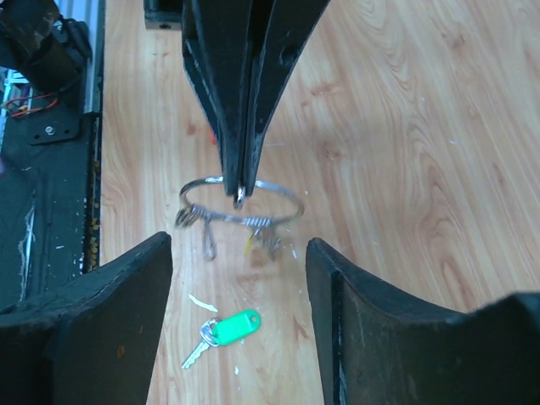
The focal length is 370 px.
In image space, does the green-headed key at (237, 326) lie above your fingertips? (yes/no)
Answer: no
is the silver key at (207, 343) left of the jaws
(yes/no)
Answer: yes
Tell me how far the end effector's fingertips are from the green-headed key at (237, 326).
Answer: about 23.2 cm
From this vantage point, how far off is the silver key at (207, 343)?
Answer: about 35.5 cm
